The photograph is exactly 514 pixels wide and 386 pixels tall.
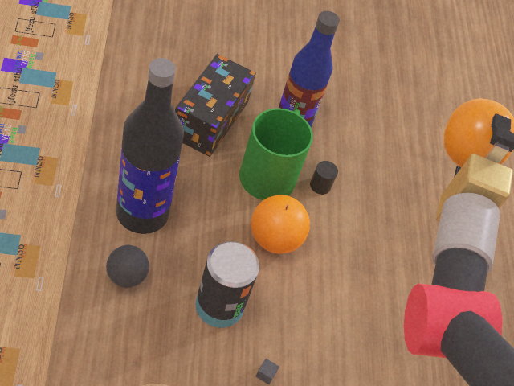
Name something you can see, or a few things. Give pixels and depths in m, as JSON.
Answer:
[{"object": "block", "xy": [267, 371], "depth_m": 1.079}, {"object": "ball", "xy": [128, 266], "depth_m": 1.091}]

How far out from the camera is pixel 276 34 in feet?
4.803

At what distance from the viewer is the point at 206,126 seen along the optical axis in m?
1.235

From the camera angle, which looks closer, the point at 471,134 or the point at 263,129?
the point at 471,134

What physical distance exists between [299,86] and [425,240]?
30.0 centimetres

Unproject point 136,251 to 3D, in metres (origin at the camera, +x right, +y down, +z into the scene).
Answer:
(-0.158, 0.077, 1.106)

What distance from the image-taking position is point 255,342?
1.122m

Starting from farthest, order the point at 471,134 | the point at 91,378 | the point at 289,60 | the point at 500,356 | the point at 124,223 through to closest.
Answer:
1. the point at 289,60
2. the point at 124,223
3. the point at 91,378
4. the point at 471,134
5. the point at 500,356

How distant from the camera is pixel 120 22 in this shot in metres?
1.410

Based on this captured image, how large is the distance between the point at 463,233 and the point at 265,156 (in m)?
0.411

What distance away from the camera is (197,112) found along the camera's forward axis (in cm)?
123.7

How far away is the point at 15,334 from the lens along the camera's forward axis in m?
1.981

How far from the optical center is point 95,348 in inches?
42.35

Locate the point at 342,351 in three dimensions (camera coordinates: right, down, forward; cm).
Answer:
(11.6, 21.4, 113.9)

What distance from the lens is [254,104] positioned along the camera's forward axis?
136.2 cm

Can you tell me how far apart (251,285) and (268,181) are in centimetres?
21.3

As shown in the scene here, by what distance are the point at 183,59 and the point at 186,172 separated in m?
0.229

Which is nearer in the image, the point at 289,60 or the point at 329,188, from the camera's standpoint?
the point at 329,188
